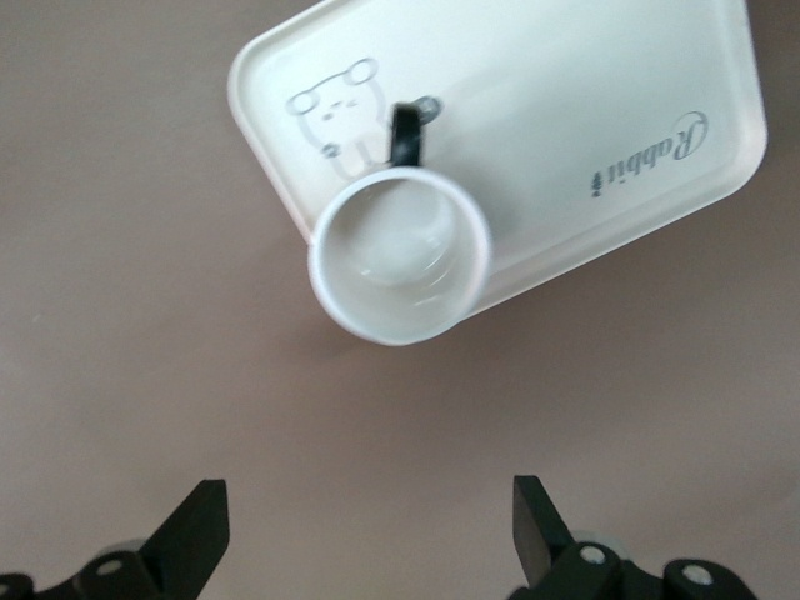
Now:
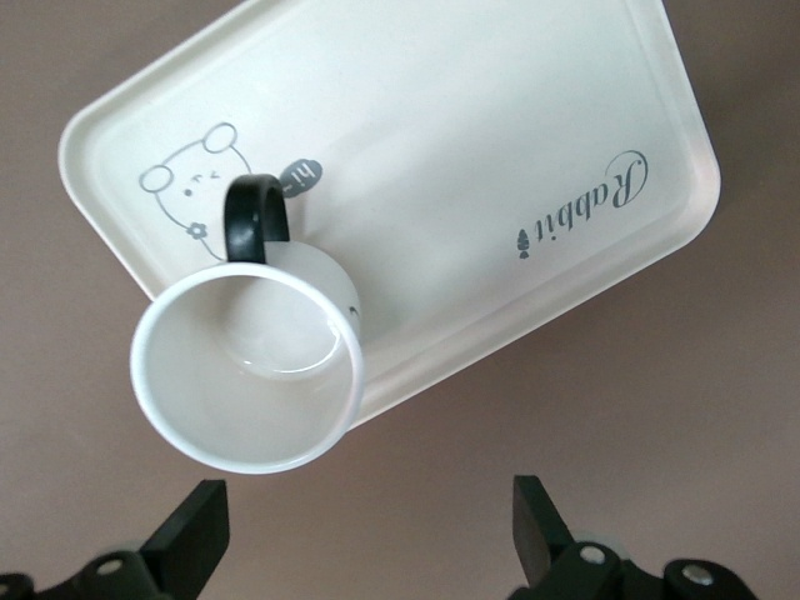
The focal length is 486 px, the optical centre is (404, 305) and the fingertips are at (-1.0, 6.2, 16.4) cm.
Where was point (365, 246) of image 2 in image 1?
[469, 174]
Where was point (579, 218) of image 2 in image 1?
[645, 166]
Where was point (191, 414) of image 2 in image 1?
[349, 297]
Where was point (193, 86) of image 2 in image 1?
[345, 25]
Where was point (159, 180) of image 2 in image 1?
[306, 104]
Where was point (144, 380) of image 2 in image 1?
[321, 264]
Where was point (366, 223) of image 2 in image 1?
[472, 154]
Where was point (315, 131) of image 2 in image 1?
[441, 72]
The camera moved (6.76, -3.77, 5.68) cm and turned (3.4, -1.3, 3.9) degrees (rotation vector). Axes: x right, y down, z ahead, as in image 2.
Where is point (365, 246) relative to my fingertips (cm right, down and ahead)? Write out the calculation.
In image 1: (469, 174)
Lens distortion: small
Corrected for the turn = (469, 174) rotated by (-3.4, 1.3, -3.9) degrees = (471, 200)
Disparity in x = 471 - 365 = 106 px
Pixels from centre = 471 - 404 = 67 px
Depth = (focal length * move right - pixels from centre * move ahead) / disparity = (486 * 6.76 - 67 * 5.68) / 106 = (3285.36 - 380.56) / 106 = 2904.8 / 106 = 27.4 cm
Right of the camera = (x - centre x) * depth / focal length = (365 - 404) * 27.4 / 486 = -2.2 cm
Down from the camera = (y - centre y) * depth / focal length = (246 - 305) * 27.4 / 486 = -3.3 cm
From the fingertips = (right, down, depth) - fingertips = (-2.2, -3.3, 27.4) - (-1.0, 6.2, 16.4) = (-1.2, -9.5, 11.0) cm
Between the fingers? no
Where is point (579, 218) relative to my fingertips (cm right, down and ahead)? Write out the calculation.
In image 1: (645, 166)
Lens distortion: small
Corrected for the turn = (645, 166) rotated by (-3.4, 1.3, -3.9) degrees = (646, 179)
Disparity in x = 646 - 579 = 67 px
Pixels from centre = 646 - 404 = 242 px
Depth = (focal length * move right - pixels from centre * move ahead) / disparity = (486 * 6.76 - 242 * 5.68) / 67 = (3285.36 - 1374.56) / 67 = 1910.8 / 67 = 28.5 cm
Right of the camera = (x - centre x) * depth / focal length = (579 - 404) * 28.5 / 486 = 10.3 cm
Down from the camera = (y - centre y) * depth / focal length = (218 - 305) * 28.5 / 486 = -5.1 cm
From the fingertips = (right, down, depth) - fingertips = (10.3, -5.1, 28.5) - (-1.0, 6.2, 16.4) = (11.3, -11.3, 12.1) cm
Between the fingers? no
